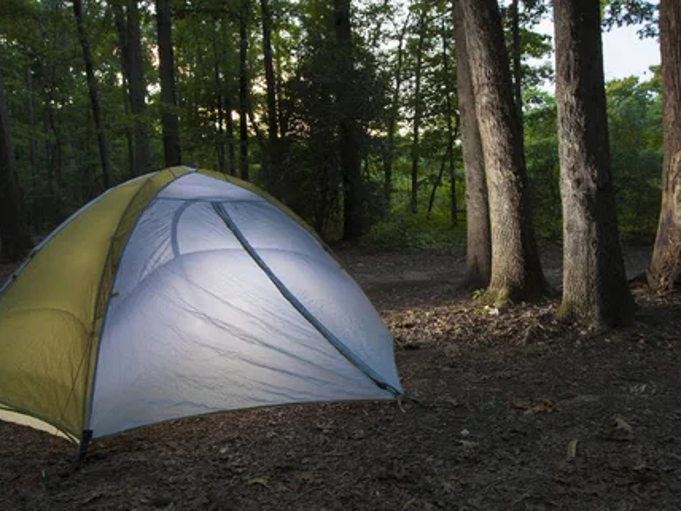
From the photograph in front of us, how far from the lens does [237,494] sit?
9.28ft

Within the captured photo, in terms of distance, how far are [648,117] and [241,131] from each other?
18193 millimetres

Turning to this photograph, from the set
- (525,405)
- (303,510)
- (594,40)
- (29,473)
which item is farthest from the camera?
(594,40)

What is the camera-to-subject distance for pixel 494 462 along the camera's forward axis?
3019 mm

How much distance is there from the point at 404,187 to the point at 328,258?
1945cm

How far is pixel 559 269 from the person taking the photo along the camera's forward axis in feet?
33.3

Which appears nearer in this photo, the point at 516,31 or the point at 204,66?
the point at 516,31

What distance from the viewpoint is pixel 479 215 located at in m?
7.08

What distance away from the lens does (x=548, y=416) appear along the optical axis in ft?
11.7

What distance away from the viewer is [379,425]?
3.55m

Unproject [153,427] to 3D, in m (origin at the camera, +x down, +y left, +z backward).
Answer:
(1.13, 1.23, -3.71)

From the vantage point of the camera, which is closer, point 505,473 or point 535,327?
point 505,473

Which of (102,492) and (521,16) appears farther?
(521,16)

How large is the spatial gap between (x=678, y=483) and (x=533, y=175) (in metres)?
12.9

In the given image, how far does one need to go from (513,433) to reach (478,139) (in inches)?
168

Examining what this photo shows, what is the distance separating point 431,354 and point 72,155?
30809 millimetres

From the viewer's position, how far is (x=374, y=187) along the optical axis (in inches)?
572

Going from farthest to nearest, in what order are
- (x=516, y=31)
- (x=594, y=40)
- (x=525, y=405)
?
(x=516, y=31)
(x=594, y=40)
(x=525, y=405)

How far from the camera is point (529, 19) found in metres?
15.3

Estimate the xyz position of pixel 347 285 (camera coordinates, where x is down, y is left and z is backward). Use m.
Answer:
(0.25, -0.06, -4.59)

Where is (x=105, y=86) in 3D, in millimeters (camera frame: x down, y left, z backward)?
(-8473, 11783, -28396)

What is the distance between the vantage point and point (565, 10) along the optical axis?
4.84 metres

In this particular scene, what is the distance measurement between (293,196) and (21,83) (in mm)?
18031
